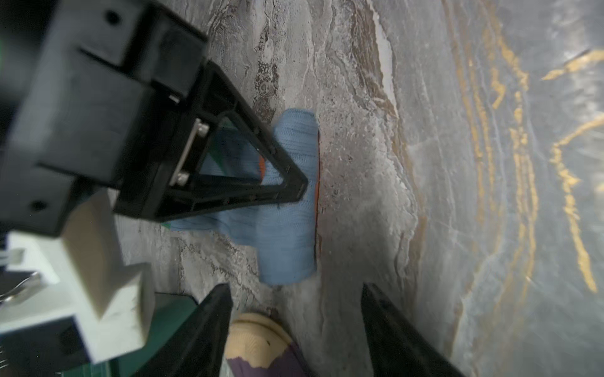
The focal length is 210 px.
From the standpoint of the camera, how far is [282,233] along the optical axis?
12.8 centimetres

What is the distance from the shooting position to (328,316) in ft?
0.469

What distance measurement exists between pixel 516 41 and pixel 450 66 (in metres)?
0.022

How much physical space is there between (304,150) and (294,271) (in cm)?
6.7

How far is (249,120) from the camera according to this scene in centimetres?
9.9

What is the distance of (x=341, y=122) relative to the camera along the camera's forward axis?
0.440 ft

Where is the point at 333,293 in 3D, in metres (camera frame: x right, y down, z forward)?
(0.024, 0.072, 0.141)

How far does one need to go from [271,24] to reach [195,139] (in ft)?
0.414

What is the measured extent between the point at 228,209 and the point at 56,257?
0.062 metres

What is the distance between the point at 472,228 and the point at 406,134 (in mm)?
51

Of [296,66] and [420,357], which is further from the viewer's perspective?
[296,66]

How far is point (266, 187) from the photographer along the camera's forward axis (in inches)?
4.62

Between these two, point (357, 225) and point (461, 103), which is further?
point (357, 225)

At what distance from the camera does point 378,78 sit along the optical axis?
0.120m

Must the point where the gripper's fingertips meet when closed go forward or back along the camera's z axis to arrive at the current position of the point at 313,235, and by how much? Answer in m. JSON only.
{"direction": "forward", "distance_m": 0.043}

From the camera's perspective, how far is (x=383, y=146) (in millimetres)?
120

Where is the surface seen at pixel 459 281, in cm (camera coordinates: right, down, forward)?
(7.7, 4.6, 10.1)

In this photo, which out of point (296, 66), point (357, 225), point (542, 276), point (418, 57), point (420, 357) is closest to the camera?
point (420, 357)

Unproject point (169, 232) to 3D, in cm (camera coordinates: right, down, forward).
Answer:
(-17.2, 6.9, 28.6)

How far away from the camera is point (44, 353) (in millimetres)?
84

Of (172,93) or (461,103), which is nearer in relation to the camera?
(172,93)

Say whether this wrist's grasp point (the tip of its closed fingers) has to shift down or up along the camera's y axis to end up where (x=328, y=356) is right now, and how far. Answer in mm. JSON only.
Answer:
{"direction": "down", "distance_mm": 62}

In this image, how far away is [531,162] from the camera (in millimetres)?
86

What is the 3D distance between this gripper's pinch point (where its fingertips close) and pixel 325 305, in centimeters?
6.2

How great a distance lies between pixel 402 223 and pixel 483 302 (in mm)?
44

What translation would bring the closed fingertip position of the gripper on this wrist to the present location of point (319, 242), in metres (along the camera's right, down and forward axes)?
(0.016, -0.009, 0.052)

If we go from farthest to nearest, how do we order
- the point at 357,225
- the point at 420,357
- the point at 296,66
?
the point at 296,66 → the point at 357,225 → the point at 420,357
